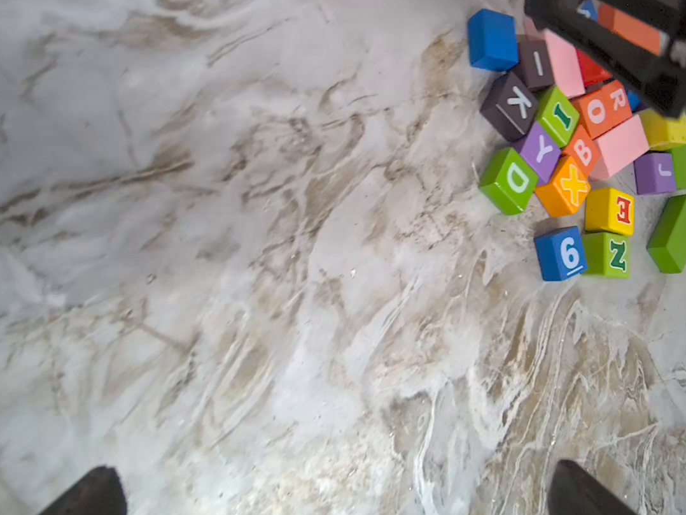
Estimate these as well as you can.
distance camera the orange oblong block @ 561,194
28.7 centimetres
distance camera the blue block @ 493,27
27.3 centimetres
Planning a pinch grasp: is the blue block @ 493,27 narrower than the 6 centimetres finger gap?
yes
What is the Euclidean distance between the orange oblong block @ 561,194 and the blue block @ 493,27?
11.1 centimetres
